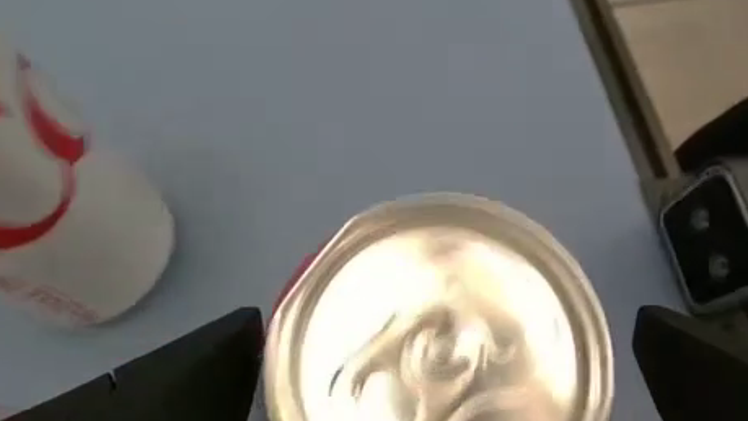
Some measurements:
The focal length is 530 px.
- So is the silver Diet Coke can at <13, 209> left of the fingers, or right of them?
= left
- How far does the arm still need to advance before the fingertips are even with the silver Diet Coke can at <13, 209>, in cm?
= 3.4
